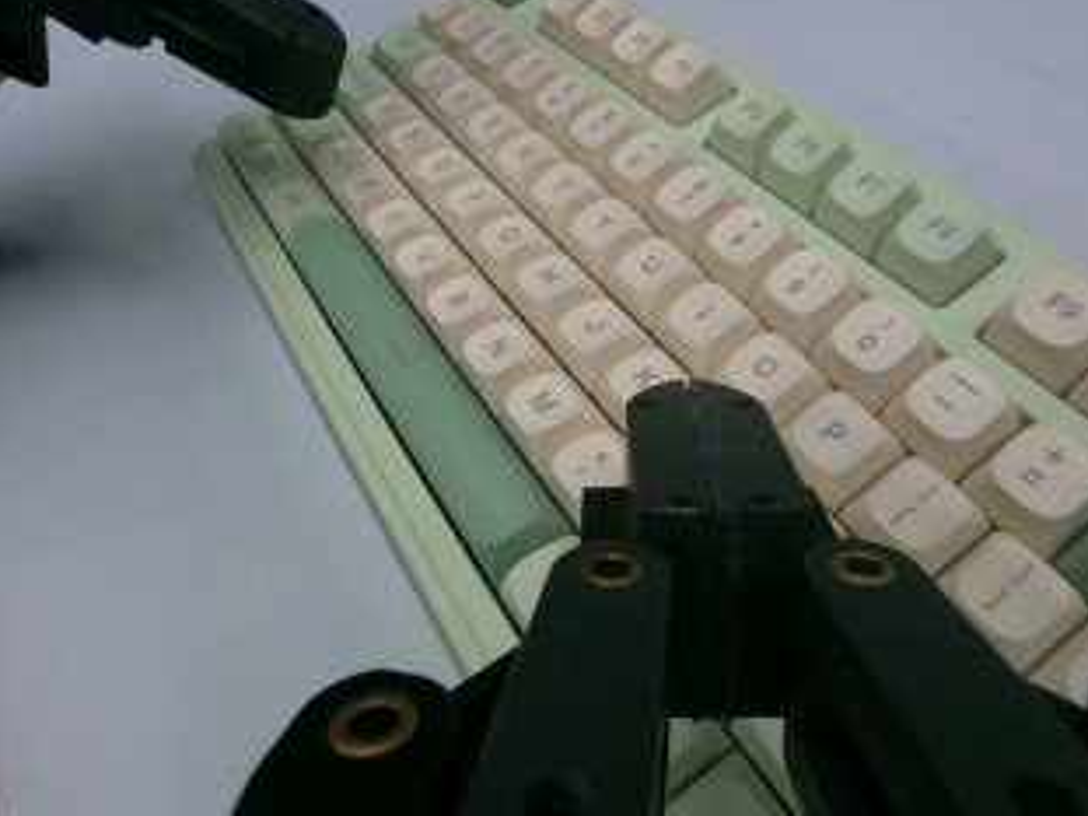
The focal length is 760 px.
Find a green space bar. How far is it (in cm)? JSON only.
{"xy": [505, 516], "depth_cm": 14.1}
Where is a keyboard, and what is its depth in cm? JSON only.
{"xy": [568, 222], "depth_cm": 18.5}
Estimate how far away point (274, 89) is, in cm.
18.6
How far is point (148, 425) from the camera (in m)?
0.207
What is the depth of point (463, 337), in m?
0.169
